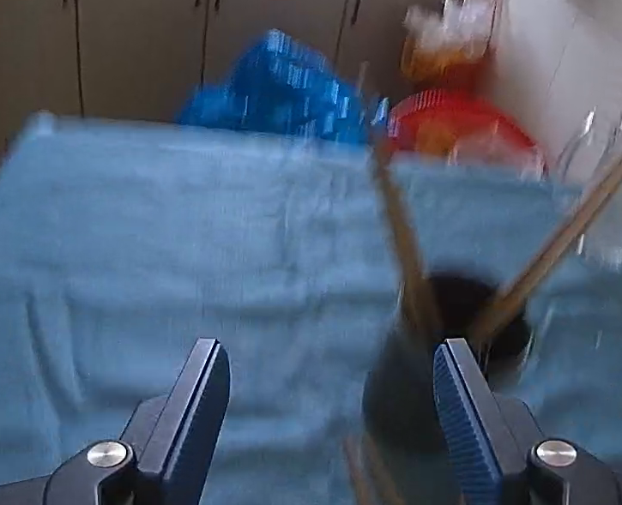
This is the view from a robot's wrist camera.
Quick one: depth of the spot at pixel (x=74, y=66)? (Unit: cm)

133.2 centimetres

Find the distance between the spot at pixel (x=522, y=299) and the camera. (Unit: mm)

289 millimetres

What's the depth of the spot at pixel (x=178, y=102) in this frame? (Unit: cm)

144.5 centimetres

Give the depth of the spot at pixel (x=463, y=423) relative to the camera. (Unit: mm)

93 millimetres

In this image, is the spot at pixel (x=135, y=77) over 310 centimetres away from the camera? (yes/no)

no

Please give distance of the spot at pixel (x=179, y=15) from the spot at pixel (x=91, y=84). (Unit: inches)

13.4 inches

